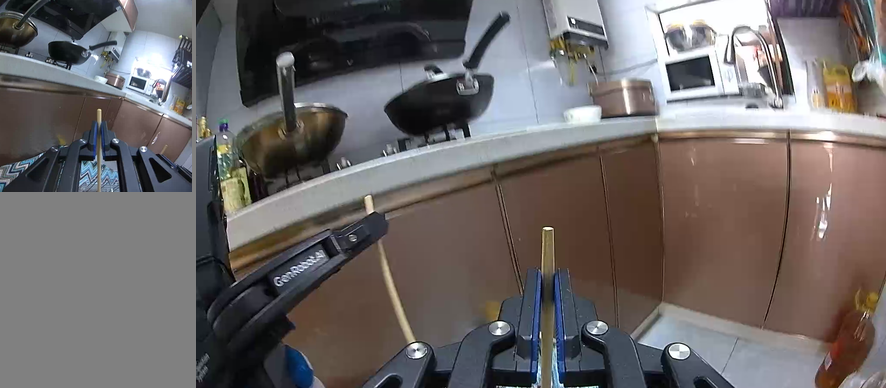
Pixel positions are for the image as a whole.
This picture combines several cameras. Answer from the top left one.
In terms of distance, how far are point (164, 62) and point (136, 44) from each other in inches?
23.90

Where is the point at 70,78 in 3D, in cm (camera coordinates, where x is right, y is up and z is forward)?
(-8.7, 5.7, 29.3)

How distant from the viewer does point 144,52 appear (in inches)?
51.01

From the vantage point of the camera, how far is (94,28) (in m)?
0.959

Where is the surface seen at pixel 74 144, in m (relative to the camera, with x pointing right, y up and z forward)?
(-0.021, -0.046, 0.075)

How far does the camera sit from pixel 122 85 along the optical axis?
1317mm

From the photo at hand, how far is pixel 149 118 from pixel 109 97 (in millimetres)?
486

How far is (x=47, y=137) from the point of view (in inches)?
11.33

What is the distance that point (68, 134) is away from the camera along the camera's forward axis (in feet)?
1.285

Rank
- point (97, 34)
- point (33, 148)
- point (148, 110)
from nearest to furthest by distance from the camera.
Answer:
point (33, 148) < point (148, 110) < point (97, 34)

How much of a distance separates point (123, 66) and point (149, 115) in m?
1.008

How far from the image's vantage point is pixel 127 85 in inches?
55.86

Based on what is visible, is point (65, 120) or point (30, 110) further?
point (65, 120)

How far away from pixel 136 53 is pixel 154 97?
0.835 meters

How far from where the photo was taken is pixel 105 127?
0.338 feet

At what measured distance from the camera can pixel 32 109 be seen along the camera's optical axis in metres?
0.214

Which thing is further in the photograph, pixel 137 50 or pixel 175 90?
pixel 137 50
